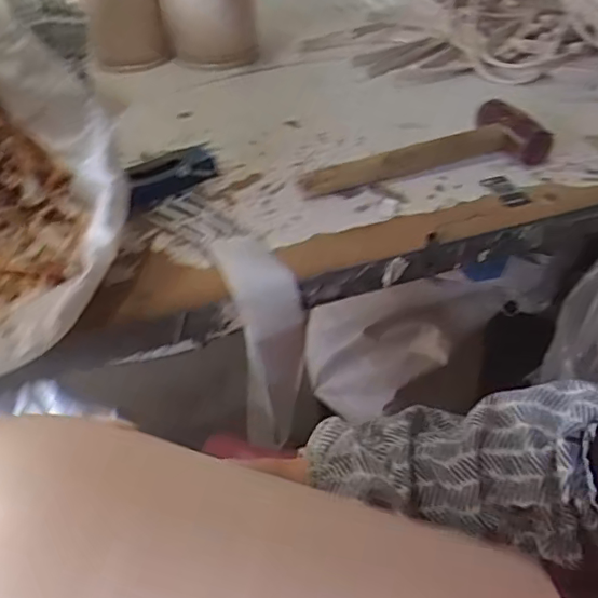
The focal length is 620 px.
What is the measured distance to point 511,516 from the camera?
40.7 cm

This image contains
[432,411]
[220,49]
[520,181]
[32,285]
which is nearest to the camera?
[432,411]

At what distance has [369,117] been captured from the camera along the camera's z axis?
1001mm

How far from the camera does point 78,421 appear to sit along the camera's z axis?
290 mm

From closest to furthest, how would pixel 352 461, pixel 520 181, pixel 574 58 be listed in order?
1. pixel 352 461
2. pixel 520 181
3. pixel 574 58

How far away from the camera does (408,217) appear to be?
648 millimetres

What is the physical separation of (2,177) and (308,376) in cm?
72.8

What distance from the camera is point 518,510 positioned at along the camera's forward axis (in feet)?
1.326

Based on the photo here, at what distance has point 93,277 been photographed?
51.1cm

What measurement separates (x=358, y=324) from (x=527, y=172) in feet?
1.628

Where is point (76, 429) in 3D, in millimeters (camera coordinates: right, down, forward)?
(-103, 60, 285)

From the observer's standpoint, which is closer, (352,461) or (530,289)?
(352,461)

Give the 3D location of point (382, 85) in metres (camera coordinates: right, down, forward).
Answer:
(0.125, -0.318, 0.921)

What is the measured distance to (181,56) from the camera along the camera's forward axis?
1.127 meters

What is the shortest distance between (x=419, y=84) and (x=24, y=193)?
1.982ft

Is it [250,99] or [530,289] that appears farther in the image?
[530,289]

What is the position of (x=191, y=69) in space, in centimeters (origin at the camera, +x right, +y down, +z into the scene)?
(-16.3, -34.8, 93.6)

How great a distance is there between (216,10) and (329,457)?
2.732 feet

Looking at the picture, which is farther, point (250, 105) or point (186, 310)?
point (250, 105)

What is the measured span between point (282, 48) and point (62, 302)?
2.265 feet

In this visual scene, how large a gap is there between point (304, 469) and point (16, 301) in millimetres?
291

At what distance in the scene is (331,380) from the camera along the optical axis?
120.3 centimetres

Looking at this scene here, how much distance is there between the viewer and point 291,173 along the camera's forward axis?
0.728 metres
